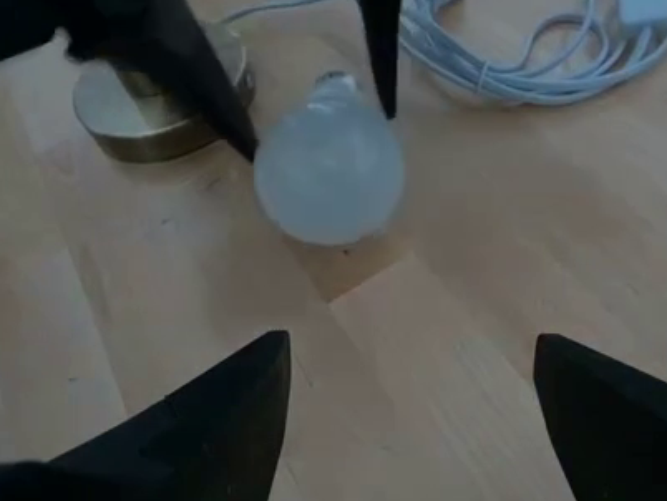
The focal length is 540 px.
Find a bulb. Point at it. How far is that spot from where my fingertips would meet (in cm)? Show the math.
Where the fingertips would meet: pixel (418, 347), depth ≈ 10.9 cm
Bulb: pixel (329, 173), depth ≈ 20.8 cm
Ahead = object depth - fingertip depth = 20.8 - 10.9 = 9.9 cm
Right of the fingertips ≈ -2.5 cm
Down from the fingertips ≈ -5.0 cm
Distance = √(ahead² + right² + down²) = √(9.9² + (-2.5)² + (-5.0)²) = 11.4 cm
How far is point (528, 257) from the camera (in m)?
0.218
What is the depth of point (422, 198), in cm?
24.3
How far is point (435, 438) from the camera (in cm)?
18.3
